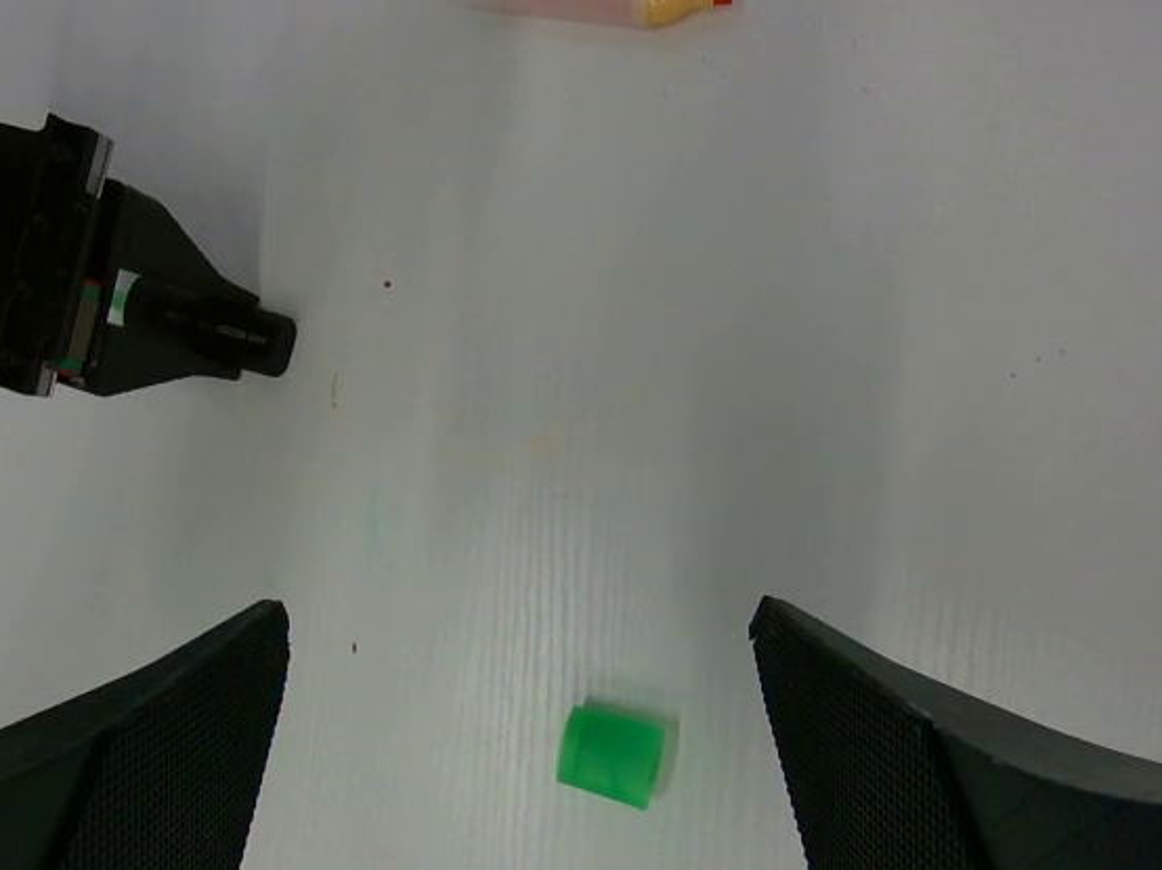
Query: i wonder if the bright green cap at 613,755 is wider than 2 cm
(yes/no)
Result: yes
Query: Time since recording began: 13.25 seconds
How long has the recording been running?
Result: It has been running for 13.25 seconds.
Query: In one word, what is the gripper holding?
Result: Nothing
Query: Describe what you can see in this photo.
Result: A pale, lightly marked surface is seen from above, with two dark textured gripper fingers reaching in from the bottom corners. A small green cylindrical object lies between them, and a black mechanical-looking device juts in from the left. At the top edge, part of a pinkish object with a yellow end and a red tip is visible.
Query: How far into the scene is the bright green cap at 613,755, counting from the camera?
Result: 26.2 cm
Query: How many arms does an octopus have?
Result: An octopus has eight arms.
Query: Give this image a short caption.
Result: Green cylinder on a pale surface
